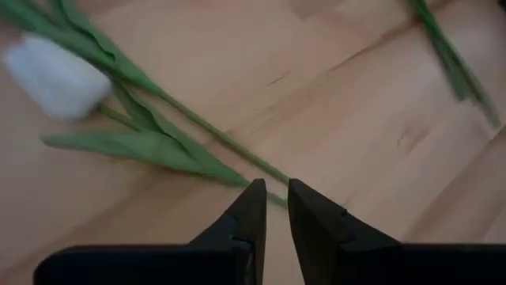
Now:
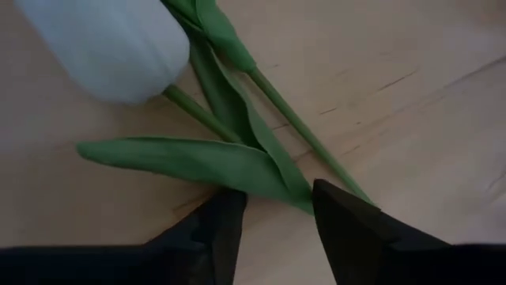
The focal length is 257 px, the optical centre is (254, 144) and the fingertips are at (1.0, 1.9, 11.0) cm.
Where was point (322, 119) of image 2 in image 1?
[221, 117]
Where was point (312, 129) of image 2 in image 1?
[212, 124]
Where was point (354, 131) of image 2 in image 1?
[251, 118]
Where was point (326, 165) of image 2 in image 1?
[232, 148]
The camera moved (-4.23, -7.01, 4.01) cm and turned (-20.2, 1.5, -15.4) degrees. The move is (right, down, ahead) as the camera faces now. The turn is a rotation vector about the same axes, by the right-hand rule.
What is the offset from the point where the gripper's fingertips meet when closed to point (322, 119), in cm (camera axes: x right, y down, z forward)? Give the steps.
Same point in image 1: (221, 117)
Lens distortion: small
Corrected for the turn = (221, 117) rotated by (20.2, -1.5, 15.4) degrees = (233, 8)
Parallax in y = 8 - 119 = -111 px
Pixels from centre = 8 - 144 = -136 px
Depth = (focal length × move down - pixels from centre × move ahead) / parallax = (257 × (-7.01) - (-136) × 4.01) / (-111) = (-1801.57 - (-545.36)) / (-111) = -1256.21 / (-111) = 11.3 cm
Right of the camera = (x - centre x) × depth / focal length = (322 - 254) × 11.3 / 257 = 3.0 cm
Down from the camera = (y - centre y) × depth / focal length = (119 - 144) × 11.3 / 257 = -1.1 cm
Offset = (right, down, depth) - fingertips = (3.0, -1.1, 11.3) - (1.0, 1.9, 11.0) = (2.0, -3.0, 0.3) cm
Is that point where the fingertips would close? no
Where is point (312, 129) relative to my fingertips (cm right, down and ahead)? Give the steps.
Same point in image 1: (212, 124)
Lens distortion: small
Corrected for the turn = (212, 124) rotated by (20.2, -1.5, 15.4) degrees = (221, 14)
Parallax in y = 14 - 129 = -115 px
Pixels from centre = 14 - 144 = -130 px
Depth = (focal length × move down - pixels from centre × move ahead) / parallax = (257 × (-7.01) - (-130) × 4.01) / (-115) = (-1801.57 - (-521.3)) / (-115) = -1280.27 / (-115) = 11.1 cm
Right of the camera = (x - centre x) × depth / focal length = (312 - 254) × 11.1 / 257 = 2.5 cm
Down from the camera = (y - centre y) × depth / focal length = (129 - 144) × 11.1 / 257 = -0.6 cm
Offset = (right, down, depth) - fingertips = (2.5, -0.6, 11.1) - (1.0, 1.9, 11.0) = (1.5, -2.5, 0.1) cm
Is that point where the fingertips would close? no
